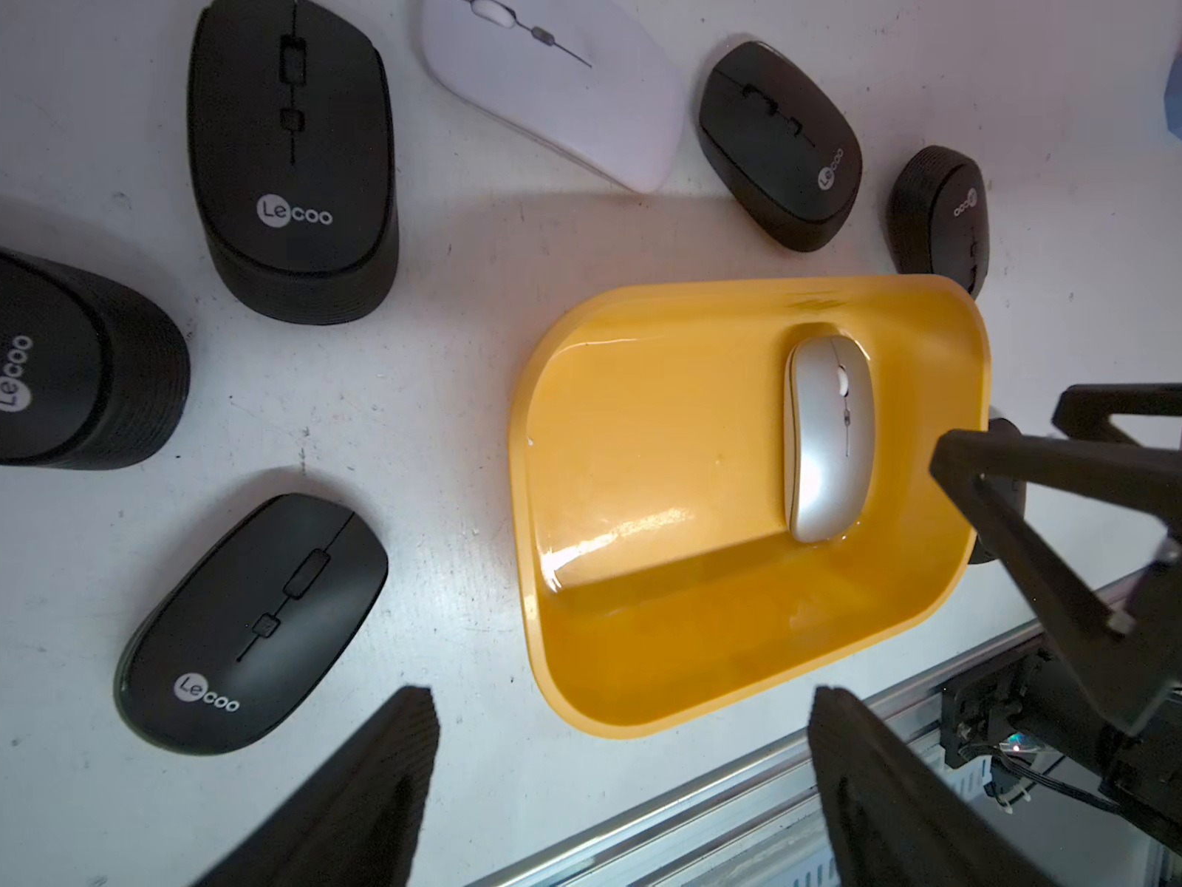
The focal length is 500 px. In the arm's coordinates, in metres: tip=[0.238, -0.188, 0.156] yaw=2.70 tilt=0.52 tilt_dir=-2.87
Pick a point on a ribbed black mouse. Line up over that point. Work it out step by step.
Ribbed black mouse: pixel (48, 361)
Spot straight below the gripper: (523, 564)
Gap right in the picture: about -0.127 m
Gap up in the picture: about 0.065 m
Picture right, in the arm's axes = (cos(yaw), sin(yaw)) = (cos(2.70), sin(2.70)) = (-0.904, 0.427)
Picture up, in the arm's axes = (-sin(yaw), cos(yaw)) = (-0.427, -0.904)
Move = gap right * picture right + gap up * picture up = -0.127 * (-0.904, 0.427) + 0.065 * (-0.427, -0.904) = (0.087, -0.113) m
Target = tip + move = (0.238, -0.188) + (0.087, -0.113) = (0.325, -0.301) m
Distance to move = sqrt(0.087^2 + (-0.113)^2) = 0.143 m
Lined up before moving (within 0.02 m)? 0.143 >= 0.02, so no
